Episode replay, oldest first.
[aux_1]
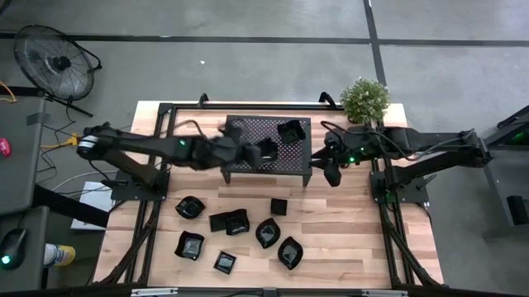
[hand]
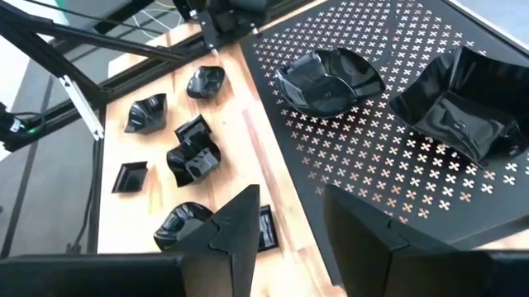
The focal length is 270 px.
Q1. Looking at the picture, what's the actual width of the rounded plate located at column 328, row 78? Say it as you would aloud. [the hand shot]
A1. Eight centimetres.

